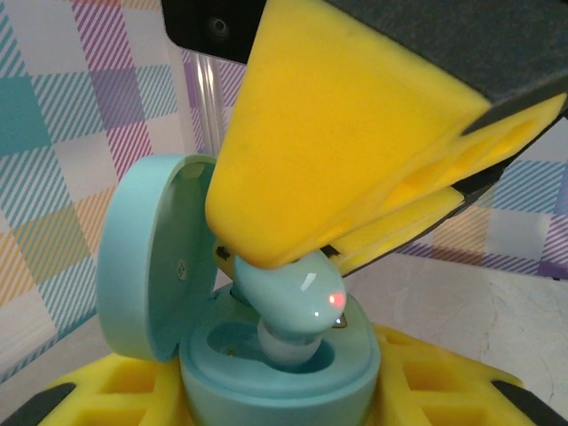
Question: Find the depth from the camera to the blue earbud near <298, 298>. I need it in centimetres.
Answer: 5.5 centimetres

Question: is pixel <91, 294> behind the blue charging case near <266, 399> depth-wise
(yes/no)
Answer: Yes

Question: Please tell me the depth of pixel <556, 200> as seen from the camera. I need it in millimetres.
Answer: 559 millimetres

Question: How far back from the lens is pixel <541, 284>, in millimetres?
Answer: 524 millimetres

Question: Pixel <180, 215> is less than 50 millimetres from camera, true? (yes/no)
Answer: No

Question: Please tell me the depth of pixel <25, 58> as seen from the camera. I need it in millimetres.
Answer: 434 millimetres

